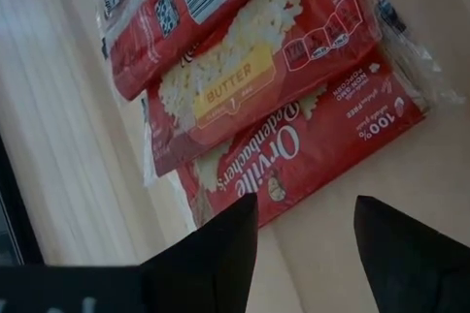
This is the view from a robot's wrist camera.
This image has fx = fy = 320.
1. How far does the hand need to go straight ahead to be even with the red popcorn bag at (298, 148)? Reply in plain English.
Measured along the approach axis, the fingertips are short of the red popcorn bag at (298, 148) by 5 cm.
